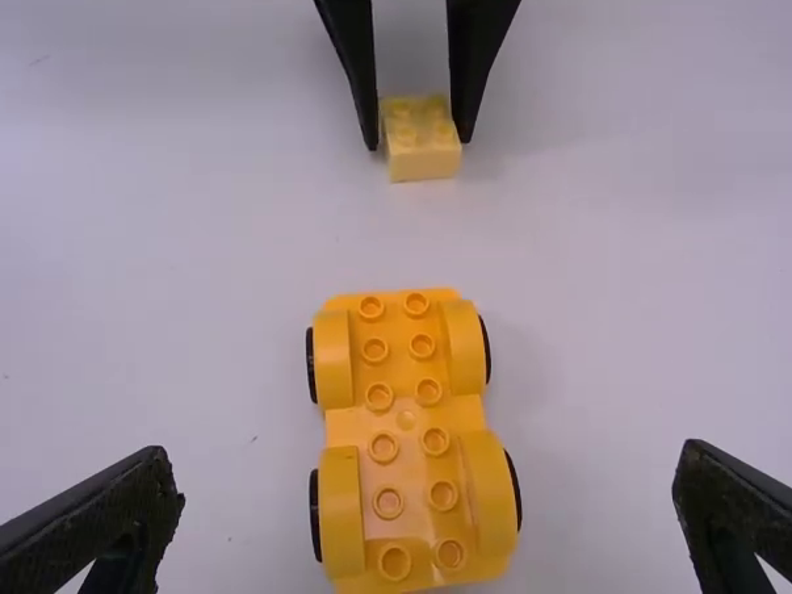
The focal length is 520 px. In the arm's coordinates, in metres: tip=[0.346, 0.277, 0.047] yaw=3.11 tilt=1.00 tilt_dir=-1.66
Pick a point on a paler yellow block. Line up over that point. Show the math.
Paler yellow block: pixel (418, 128)
Going straight down, the gripper lands at: (408, 518)
Error right in the picture ≈ 0.003 m
Error up in the picture ≈ 0.160 m
Picture right, in the arm's axes = (cos(yaw), sin(yaw)) = (cos(3.11), sin(3.11)) = (-1.000, 0.032)
Picture up, in the arm's axes = (-sin(yaw), cos(yaw)) = (-0.032, -1.000)
Move = error right × picture right + error up × picture up = 0.003 × (-1.000, 0.032) + 0.160 × (-0.032, -1.000) = (-0.008, -0.160) m
Target = tip + move = (0.346, 0.277) + (-0.008, -0.160) = (0.338, 0.117) m
Length of the move = √((-0.008)² + (-0.160)²) = 0.160 m
Lined up to begin with (within 0.02 m)? 0.160 ≥ 0.02, so no
